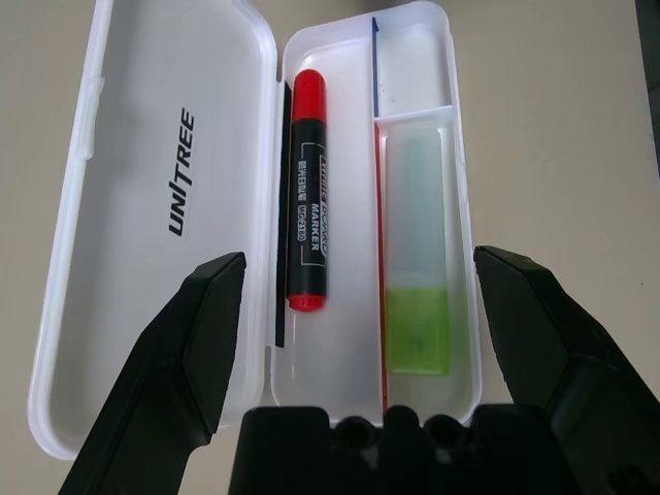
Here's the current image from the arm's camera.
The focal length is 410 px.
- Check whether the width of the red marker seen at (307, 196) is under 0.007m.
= no
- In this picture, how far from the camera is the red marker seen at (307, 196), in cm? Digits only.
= 19.0
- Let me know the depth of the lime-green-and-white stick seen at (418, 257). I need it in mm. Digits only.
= 178
